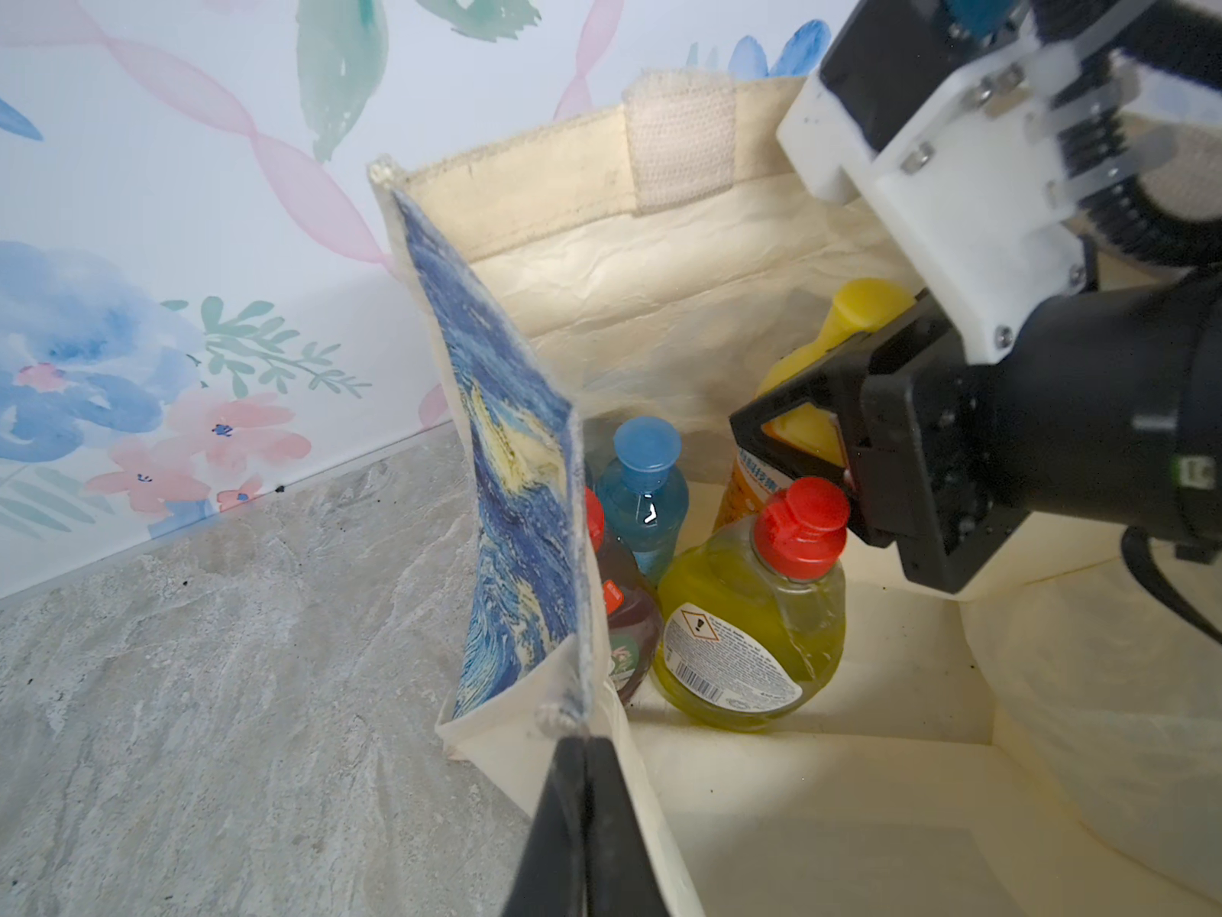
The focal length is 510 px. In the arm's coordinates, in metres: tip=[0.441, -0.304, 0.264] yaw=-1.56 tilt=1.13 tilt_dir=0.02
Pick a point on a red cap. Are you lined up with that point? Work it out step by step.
Red cap: pixel (802, 531)
Going straight down, the gripper lands at: (598, 848)
Gap right in the picture: about 0.073 m
Gap up in the picture: about 0.072 m
Picture right, in the arm's axes = (cos(yaw), sin(yaw)) = (cos(-1.56), sin(-1.56)) = (0.011, -1.000)
Picture up, in the arm's axes = (-sin(yaw), cos(yaw)) = (1.000, 0.011)
Move = gap right * picture right + gap up * picture up = 0.073 * (0.011, -1.000) + 0.072 * (1.000, 0.011) = (0.073, -0.072) m
New position = tip + move = (0.441, -0.304) + (0.073, -0.072) = (0.514, -0.376) m
Length of the move = sqrt(0.073^2 + (-0.072)^2) = 0.103 m
Lined up (within 0.02 m)? 0.103 >= 0.02, so no
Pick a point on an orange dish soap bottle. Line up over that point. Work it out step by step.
Orange dish soap bottle: pixel (864, 306)
Going straight down, the gripper lands at: (598, 848)
Gap right in the picture: about 0.097 m
Gap up in the picture: about 0.133 m
Picture right, in the arm's axes = (cos(yaw), sin(yaw)) = (cos(-1.56), sin(-1.56)) = (0.011, -1.000)
Picture up, in the arm's axes = (-sin(yaw), cos(yaw)) = (1.000, 0.011)
Move = gap right * picture right + gap up * picture up = 0.097 * (0.011, -1.000) + 0.133 * (1.000, 0.011) = (0.134, -0.096) m
New position = tip + move = (0.441, -0.304) + (0.134, -0.096) = (0.575, -0.400) m
Length of the move = sqrt(0.134^2 + (-0.096)^2) = 0.165 m
Lined up before moving (within 0.02 m)? 0.165 >= 0.02, so no
